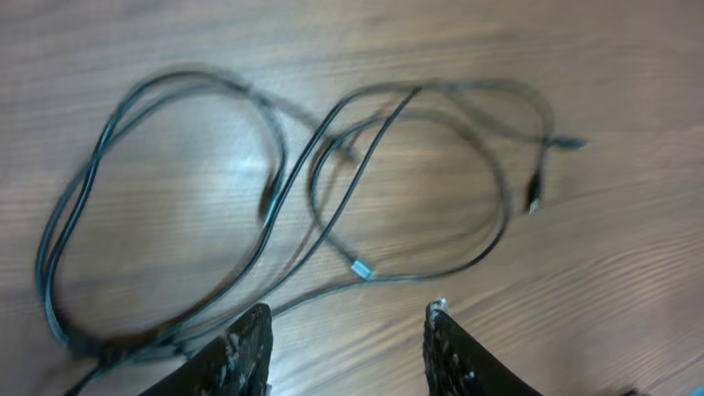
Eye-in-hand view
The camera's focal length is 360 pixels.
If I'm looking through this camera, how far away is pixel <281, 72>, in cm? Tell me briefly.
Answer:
It's roughly 29.1 cm from the lens.
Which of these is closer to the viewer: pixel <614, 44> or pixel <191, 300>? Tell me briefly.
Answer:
It's pixel <191, 300>.
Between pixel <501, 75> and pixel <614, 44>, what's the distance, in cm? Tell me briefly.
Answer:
They're about 20.8 cm apart.
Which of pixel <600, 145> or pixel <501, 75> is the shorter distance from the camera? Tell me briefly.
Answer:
Pixel <501, 75> is nearer.
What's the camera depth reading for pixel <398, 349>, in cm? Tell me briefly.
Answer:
That's 34.9 cm.
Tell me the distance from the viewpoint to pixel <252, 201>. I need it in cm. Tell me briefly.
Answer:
That's 28.7 cm.
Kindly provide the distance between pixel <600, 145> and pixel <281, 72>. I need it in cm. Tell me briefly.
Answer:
Best guess: 41.7 cm.
